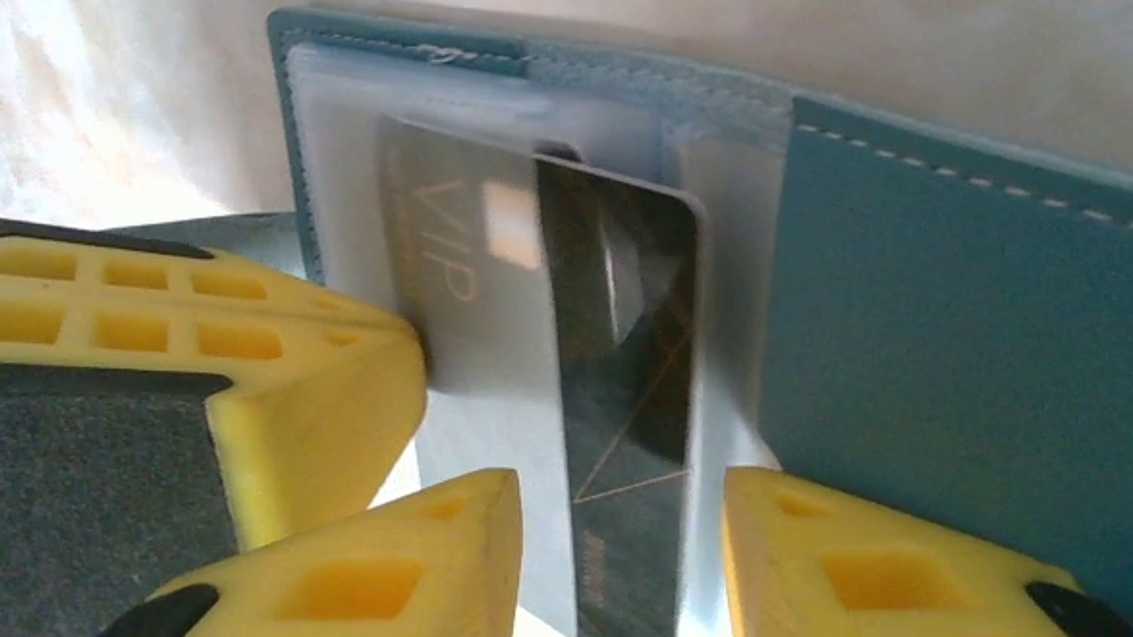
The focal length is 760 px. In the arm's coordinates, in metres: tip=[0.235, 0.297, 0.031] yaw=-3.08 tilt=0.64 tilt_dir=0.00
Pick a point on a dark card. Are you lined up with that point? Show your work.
Dark card: at (618, 305)
Going straight down, the gripper lands at: (661, 465)
Gap right in the picture ≈ -0.007 m
Gap up in the picture ≈ 0.021 m
Picture right, in the arm's axes = (cos(yaw), sin(yaw)) = (cos(-3.08), sin(-3.08)) = (-0.998, -0.062)
Picture up, in the arm's axes = (-sin(yaw), cos(yaw)) = (0.062, -0.998)
Move = gap right × picture right + gap up × picture up = -0.007 × (-0.998, -0.062) + 0.021 × (0.062, -0.998) = (0.008, -0.021) m
Goal = tip + move = (0.235, 0.297) + (0.008, -0.021) = (0.243, 0.276) m
Length of the move = √(0.008² + (-0.021)²) = 0.022 m
Lined up (within 0.02 m)? 0.022 ≥ 0.02, so no
